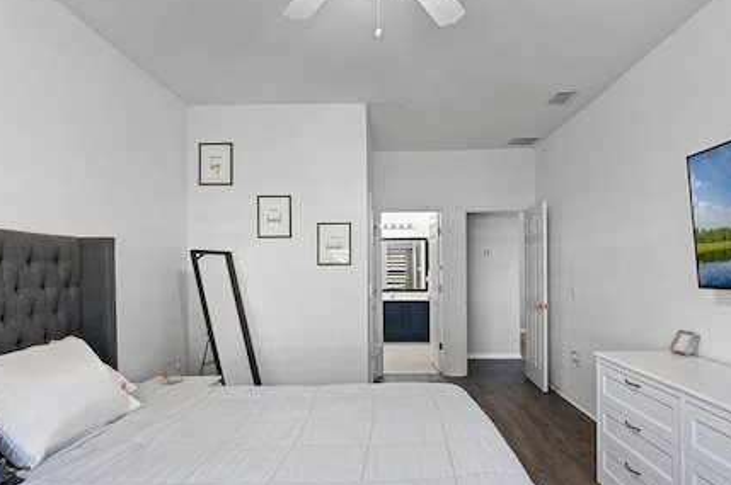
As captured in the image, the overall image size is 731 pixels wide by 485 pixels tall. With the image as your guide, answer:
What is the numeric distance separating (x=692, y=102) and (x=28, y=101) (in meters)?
3.51

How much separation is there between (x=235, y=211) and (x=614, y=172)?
3122 millimetres

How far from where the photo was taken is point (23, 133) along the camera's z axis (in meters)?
2.17

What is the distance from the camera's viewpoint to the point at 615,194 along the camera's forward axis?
10.9ft

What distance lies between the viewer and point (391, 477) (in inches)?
48.2

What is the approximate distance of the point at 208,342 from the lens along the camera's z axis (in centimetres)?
369

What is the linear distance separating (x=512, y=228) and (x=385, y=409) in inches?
212

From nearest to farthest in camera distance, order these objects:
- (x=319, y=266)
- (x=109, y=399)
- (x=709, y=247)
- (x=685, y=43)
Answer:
(x=109, y=399), (x=709, y=247), (x=685, y=43), (x=319, y=266)

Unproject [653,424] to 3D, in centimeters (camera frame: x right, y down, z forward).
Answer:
(141, 90, 195)

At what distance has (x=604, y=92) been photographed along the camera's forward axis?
3539mm

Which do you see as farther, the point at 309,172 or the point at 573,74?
the point at 309,172

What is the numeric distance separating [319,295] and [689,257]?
8.78 ft

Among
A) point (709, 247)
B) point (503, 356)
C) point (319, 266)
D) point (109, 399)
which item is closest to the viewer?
point (109, 399)

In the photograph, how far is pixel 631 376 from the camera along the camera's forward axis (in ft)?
7.07

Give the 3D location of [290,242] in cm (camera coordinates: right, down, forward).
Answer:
(-64, 2, 380)

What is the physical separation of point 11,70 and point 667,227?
11.9 feet

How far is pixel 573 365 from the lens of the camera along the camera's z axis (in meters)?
4.00

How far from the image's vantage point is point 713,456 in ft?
5.23

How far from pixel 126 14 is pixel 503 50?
7.32ft

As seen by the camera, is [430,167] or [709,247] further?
[430,167]

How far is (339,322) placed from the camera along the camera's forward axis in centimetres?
373

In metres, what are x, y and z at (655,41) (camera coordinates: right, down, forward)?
(1.84, -1.25, 2.77)

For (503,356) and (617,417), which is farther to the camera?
(503,356)
